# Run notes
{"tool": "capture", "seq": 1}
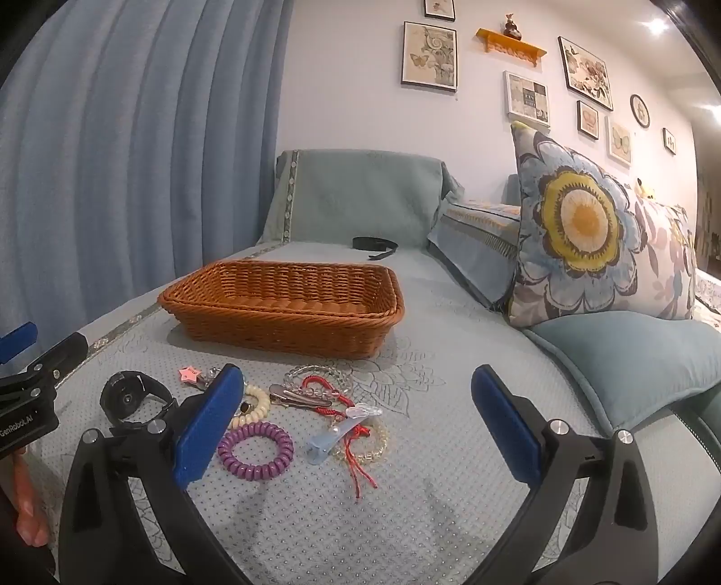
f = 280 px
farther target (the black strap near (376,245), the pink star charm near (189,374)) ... The black strap
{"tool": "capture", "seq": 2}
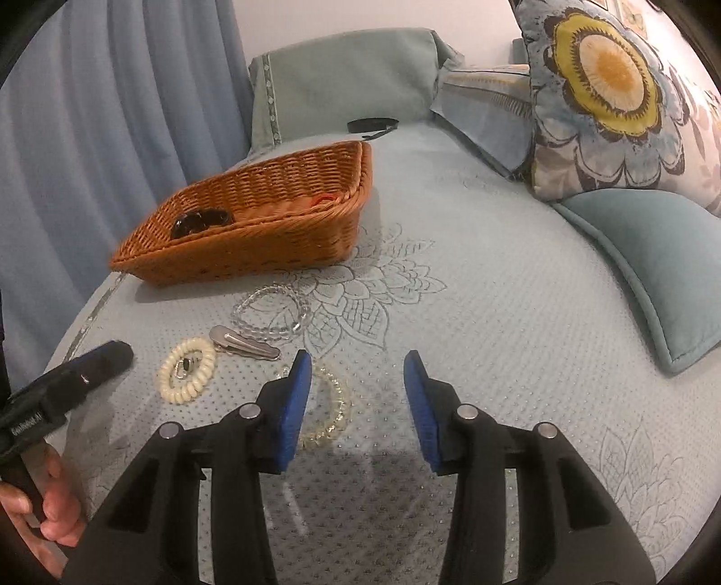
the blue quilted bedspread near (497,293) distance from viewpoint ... 7.4 inches
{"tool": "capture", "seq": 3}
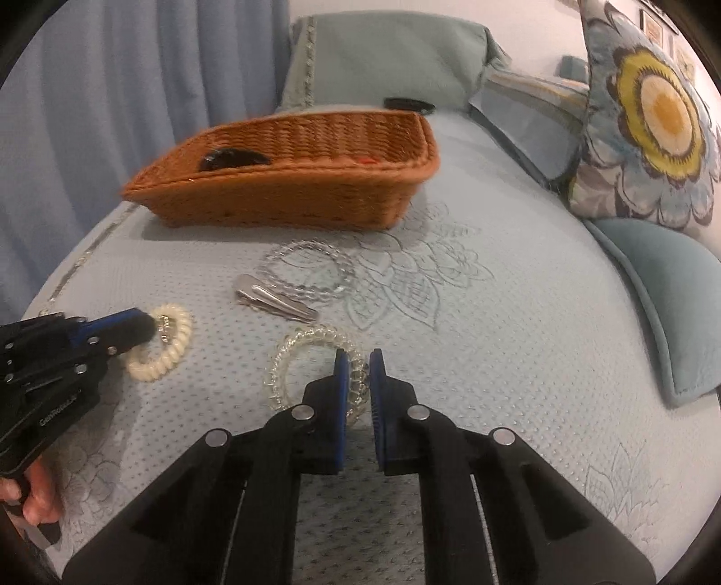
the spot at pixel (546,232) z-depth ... 9.4 inches
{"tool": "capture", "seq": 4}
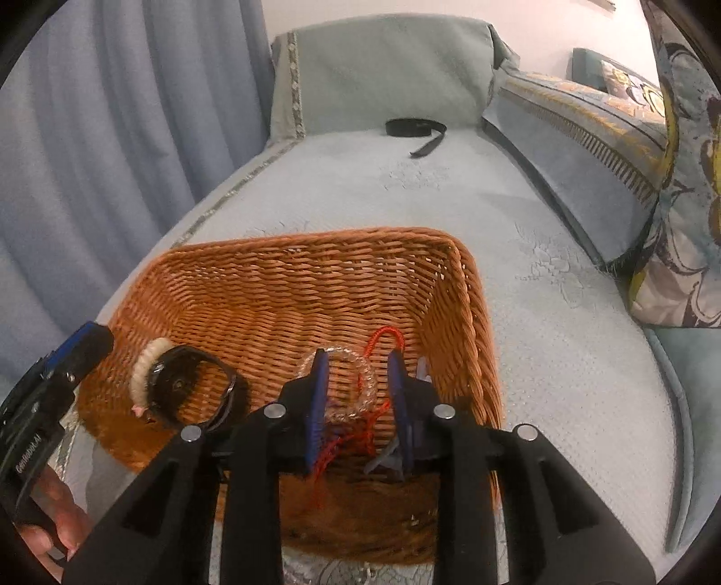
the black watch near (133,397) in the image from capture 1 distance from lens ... 6.9 inches
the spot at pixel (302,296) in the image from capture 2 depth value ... 8.2 inches
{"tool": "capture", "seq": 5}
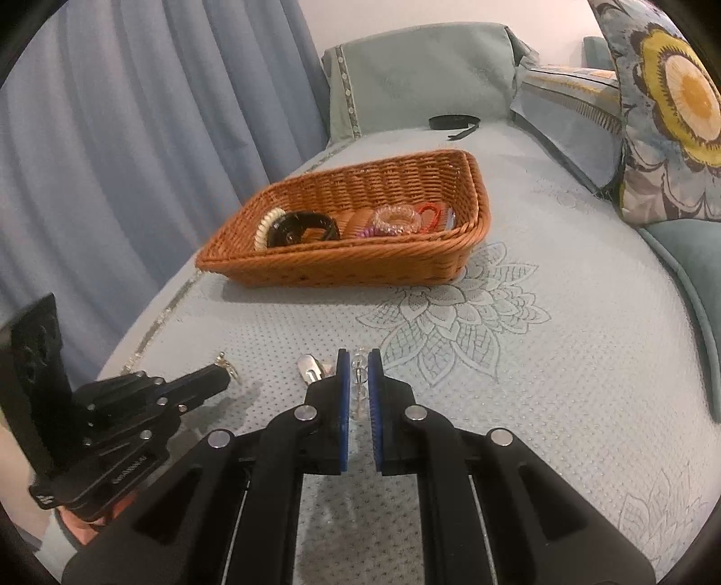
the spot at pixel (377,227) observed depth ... 10.1 inches
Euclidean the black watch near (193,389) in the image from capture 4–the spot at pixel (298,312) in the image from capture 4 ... 4.2 inches
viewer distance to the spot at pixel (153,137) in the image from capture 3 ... 18.2 inches
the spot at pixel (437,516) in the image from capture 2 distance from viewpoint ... 3.5 inches
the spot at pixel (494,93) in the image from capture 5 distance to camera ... 29.0 inches
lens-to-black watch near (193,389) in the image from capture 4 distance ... 6.7 inches
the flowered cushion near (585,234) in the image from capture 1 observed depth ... 13.2 inches
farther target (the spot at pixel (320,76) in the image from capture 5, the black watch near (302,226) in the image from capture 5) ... The spot at pixel (320,76) in the image from capture 5
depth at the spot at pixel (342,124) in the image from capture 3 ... 11.1 inches
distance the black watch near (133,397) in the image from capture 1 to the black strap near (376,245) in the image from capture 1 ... 39.8 inches
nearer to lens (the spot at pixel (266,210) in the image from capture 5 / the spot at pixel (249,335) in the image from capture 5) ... The spot at pixel (249,335) in the image from capture 5
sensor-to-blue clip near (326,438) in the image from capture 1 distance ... 7.4 inches
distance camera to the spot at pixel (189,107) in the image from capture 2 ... 24.5 inches
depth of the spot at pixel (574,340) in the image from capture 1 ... 12.2 inches
